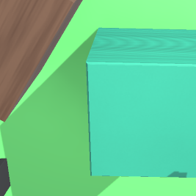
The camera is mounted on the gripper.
The camera sees the spot at (11, 159) at a depth of 21 centimeters.
Out of the cube located at (154, 102) and the spot at (81, 60), the one further from the camera is the spot at (81, 60).
The z-distance from the camera to the spot at (112, 42) is 14 centimeters.
In this photo, of the spot at (183, 58) and the spot at (115, 13), the more distant one is the spot at (115, 13).
The estimated depth of the spot at (65, 136) from the camera is 20 centimeters.
Measured from the camera, the spot at (90, 88) is 12 centimeters away.
